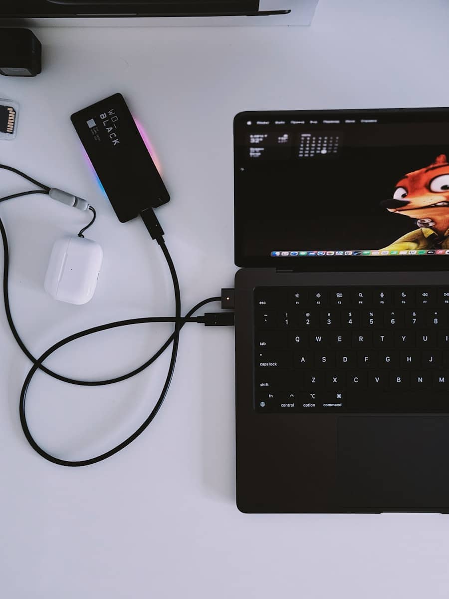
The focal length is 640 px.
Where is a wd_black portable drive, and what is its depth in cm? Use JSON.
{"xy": [119, 156], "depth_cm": 58.2}
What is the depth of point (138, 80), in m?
0.587
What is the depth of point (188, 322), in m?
0.580
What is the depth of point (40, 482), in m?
0.571
